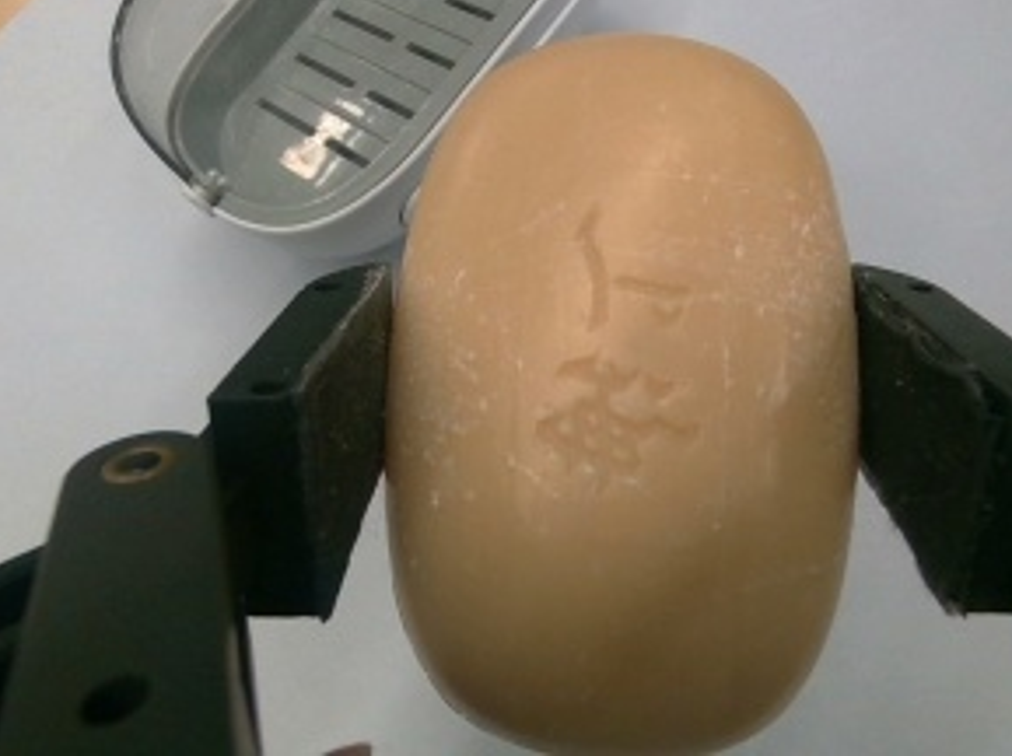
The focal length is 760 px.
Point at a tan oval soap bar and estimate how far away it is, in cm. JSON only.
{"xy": [621, 407], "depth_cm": 7.6}
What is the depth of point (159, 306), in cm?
22.7
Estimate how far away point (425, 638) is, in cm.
8.3
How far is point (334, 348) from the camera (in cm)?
7.8
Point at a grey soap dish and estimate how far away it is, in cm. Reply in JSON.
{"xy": [313, 29], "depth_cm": 20.8}
